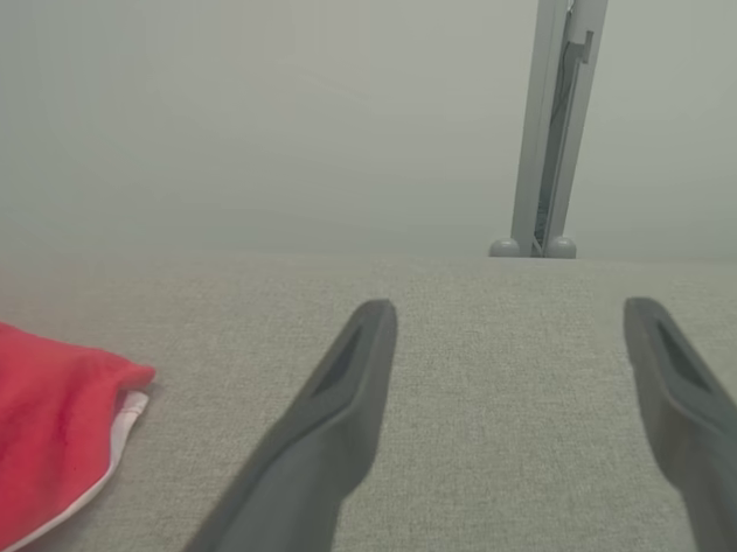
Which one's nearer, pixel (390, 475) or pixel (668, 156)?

pixel (390, 475)

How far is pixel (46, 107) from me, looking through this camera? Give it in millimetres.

714 millimetres

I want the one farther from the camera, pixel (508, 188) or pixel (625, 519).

pixel (508, 188)

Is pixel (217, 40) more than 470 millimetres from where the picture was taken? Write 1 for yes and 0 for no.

1

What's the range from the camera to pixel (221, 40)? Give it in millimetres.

647 millimetres

